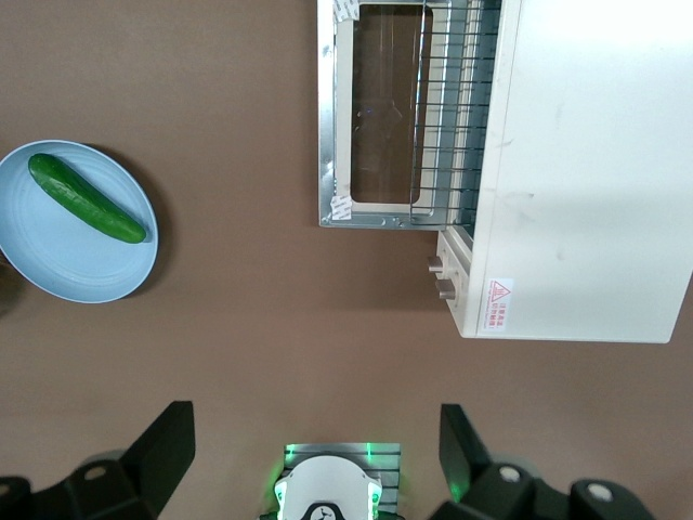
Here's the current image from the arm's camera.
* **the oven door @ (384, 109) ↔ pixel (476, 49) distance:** 126 millimeters.
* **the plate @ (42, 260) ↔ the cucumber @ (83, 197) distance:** 142 millimeters.
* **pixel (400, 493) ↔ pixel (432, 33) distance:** 735 millimeters.
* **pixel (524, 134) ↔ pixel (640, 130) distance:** 92 millimeters.
